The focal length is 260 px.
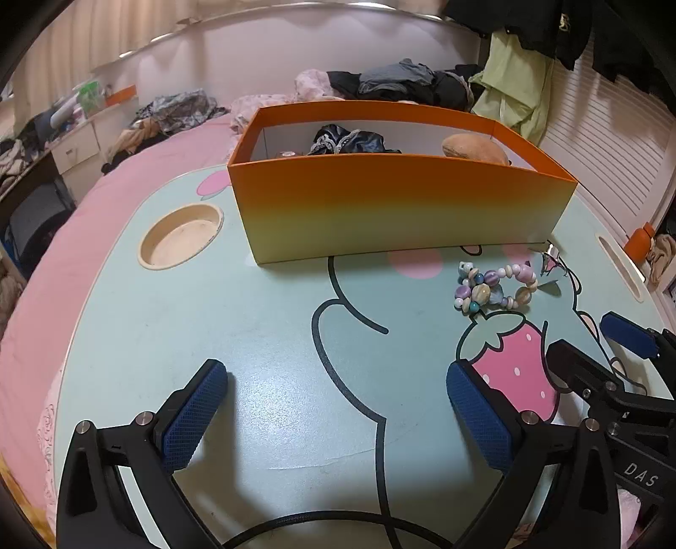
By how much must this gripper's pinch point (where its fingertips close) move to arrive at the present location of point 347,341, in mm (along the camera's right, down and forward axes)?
(5, -9, -7)

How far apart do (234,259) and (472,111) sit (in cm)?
119.2

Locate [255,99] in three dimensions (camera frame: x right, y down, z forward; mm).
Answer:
(-328, -743, 797)

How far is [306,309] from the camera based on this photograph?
0.440ft

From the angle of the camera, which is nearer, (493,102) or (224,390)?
(224,390)

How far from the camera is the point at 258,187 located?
0.363 ft

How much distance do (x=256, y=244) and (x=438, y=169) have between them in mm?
105

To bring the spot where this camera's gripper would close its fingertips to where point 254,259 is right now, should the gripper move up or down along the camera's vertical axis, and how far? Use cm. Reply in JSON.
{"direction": "up", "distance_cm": 5.2}

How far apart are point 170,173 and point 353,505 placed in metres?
0.865

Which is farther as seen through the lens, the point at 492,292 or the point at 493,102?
the point at 493,102

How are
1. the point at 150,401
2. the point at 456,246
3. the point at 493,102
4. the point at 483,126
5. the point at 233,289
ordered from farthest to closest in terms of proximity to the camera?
the point at 493,102
the point at 483,126
the point at 456,246
the point at 233,289
the point at 150,401

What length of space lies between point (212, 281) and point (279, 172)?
0.263ft

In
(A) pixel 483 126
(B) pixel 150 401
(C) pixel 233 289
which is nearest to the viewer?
(B) pixel 150 401

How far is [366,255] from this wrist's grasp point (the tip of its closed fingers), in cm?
6.4

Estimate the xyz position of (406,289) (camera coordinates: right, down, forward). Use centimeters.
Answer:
(3.8, 0.1, 14.3)

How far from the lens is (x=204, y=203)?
0.655 ft

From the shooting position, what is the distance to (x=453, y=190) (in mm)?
124

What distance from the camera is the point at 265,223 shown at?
12.9 centimetres

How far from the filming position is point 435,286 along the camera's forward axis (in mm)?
144

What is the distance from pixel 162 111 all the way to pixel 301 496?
1396 mm

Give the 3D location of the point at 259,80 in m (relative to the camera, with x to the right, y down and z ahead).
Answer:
(-0.383, -1.009, 0.925)

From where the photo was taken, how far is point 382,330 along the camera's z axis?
127mm

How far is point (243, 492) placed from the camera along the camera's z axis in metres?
0.077

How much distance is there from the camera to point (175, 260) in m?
0.163

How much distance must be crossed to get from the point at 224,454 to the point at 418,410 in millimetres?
87

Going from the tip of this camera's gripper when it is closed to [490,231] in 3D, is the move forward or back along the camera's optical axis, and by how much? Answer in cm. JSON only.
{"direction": "forward", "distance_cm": 2.4}
